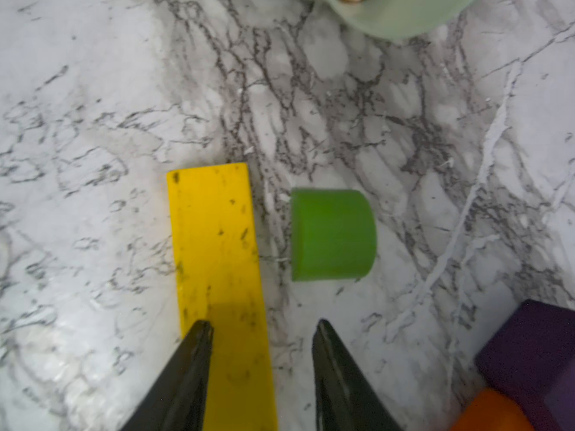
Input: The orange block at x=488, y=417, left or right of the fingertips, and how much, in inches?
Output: My estimate is 3.6 inches right.
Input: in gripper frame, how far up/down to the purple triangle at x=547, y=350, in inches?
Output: Move 0.9 inches down.
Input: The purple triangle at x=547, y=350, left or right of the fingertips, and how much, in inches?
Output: My estimate is 4.5 inches right.
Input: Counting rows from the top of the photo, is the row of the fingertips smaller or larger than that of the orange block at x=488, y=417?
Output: The row number is smaller for the fingertips.
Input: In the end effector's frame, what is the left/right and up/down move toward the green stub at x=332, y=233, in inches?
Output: The gripper should go 1.0 inches right and 0.8 inches up.
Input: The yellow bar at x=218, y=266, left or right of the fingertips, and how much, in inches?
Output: My estimate is 0.7 inches left.
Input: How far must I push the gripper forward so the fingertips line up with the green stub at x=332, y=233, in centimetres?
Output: Something like 2.7 centimetres.
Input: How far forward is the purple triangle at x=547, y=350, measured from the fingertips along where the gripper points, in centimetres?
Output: 1.4 centimetres.
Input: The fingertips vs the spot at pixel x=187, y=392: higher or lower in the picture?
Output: The fingertips are higher in the picture.
